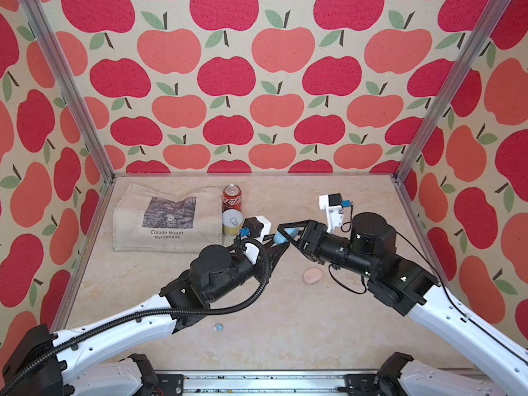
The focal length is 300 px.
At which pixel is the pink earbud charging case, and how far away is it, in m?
(311, 276), 0.928 m
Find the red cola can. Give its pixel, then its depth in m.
(232, 199), 1.030 m
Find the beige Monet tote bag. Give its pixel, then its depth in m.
(146, 218), 0.993 m
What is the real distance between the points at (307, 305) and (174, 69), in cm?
83.0
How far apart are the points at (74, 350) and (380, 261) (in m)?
0.494
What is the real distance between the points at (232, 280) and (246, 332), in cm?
32.7
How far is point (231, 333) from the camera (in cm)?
84.8
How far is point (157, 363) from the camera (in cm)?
80.0
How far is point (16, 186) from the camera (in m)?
0.762
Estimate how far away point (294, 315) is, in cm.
87.7
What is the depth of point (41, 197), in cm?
91.2
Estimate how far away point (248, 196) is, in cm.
117.2
